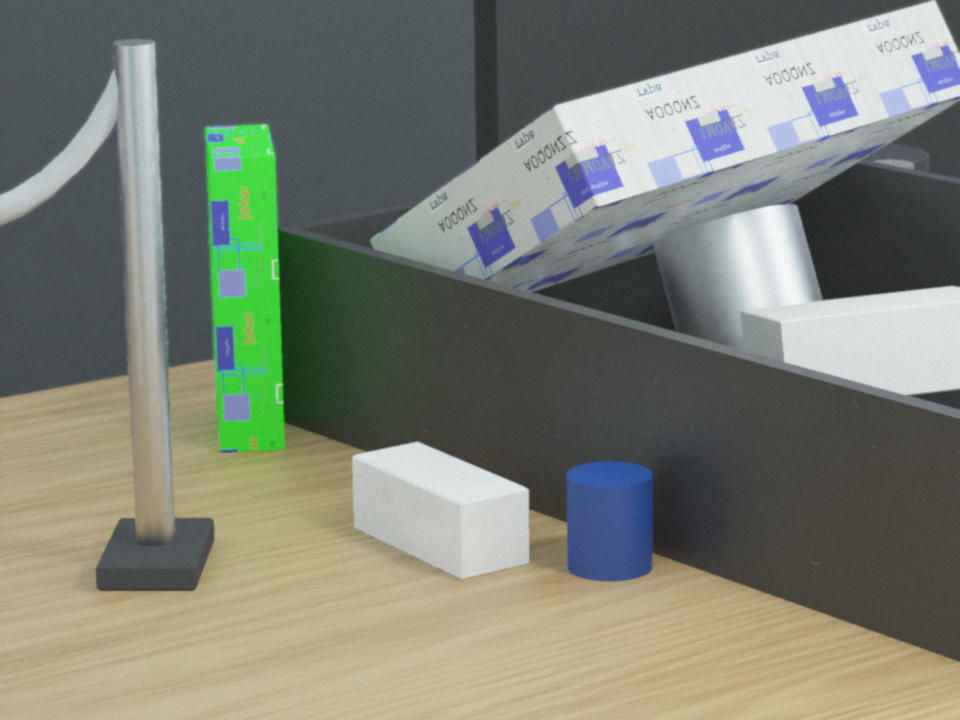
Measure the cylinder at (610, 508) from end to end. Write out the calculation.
Physical span ~ 6.3 cm
Endpoints: (610, 462), (610, 581)
Span in pixels = 581 - 462 = 119 px
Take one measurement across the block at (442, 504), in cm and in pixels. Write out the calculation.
Physical span ~ 5.9 cm
Endpoints: (419, 559), (461, 461)
Span in pixels = sqrt((461 - 419)**2 + (559 - 461)**2) = 107 px
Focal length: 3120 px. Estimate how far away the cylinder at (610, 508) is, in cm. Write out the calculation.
Distance from the camera = focal length * physical span / span in pixels = 3120 * 6.3 / 119 = 165.2 cm
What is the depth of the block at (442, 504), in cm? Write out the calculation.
Distance from the camera = focal length * physical span / span in pixels = 3120 * 5.9 / 107 = 172.0 cm
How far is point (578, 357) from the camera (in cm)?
166.3
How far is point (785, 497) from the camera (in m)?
1.558
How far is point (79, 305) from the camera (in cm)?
501.0
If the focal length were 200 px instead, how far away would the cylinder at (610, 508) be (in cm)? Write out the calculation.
Distance from the camera = focal length * physical span / span in pixels = 200 * 6.3 / 119 = 10.6 cm
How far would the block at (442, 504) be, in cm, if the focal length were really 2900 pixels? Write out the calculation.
Distance from the camera = focal length * physical span / span in pixels = 2900 * 5.9 / 107 = 159.9 cm
